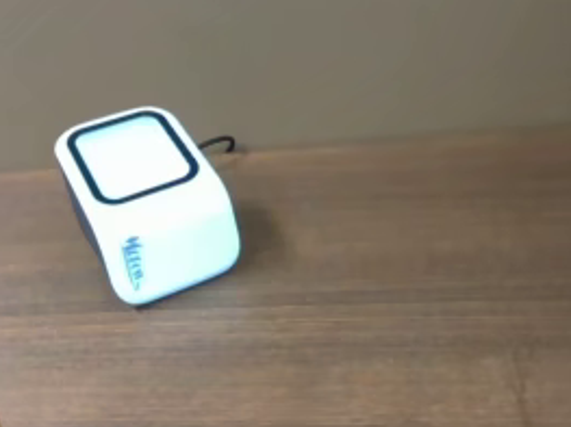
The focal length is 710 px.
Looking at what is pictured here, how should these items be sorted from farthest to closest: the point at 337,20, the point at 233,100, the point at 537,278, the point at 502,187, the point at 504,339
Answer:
the point at 233,100 → the point at 337,20 → the point at 502,187 → the point at 537,278 → the point at 504,339

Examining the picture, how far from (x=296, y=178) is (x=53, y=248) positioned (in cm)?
20.0

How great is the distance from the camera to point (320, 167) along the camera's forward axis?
23.46 inches

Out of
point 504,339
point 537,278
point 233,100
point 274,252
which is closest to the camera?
point 504,339

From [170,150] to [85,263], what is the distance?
0.105 metres

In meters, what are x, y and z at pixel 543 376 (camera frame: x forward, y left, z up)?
(0.359, -0.128, -0.080)

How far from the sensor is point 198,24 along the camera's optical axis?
1.924ft

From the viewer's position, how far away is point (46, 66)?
0.613 metres

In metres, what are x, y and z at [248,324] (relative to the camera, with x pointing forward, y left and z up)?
(0.422, 0.022, -0.065)

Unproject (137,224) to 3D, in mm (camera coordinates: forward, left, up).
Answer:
(431, 91, -6)

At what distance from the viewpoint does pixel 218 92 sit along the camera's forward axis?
2.028 ft

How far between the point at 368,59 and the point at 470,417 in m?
0.341

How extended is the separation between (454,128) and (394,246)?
0.192 meters

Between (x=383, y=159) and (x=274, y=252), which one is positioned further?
(x=383, y=159)

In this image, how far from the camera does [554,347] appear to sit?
0.377m

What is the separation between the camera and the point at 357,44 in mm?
589

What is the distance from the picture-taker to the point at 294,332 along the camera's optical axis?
41.2 centimetres

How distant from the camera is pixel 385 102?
615 mm

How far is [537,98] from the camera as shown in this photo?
1.990 ft

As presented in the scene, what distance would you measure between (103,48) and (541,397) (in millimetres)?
445

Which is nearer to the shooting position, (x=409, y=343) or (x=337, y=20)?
(x=409, y=343)

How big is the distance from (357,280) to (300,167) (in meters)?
0.174

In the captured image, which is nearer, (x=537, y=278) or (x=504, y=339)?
(x=504, y=339)
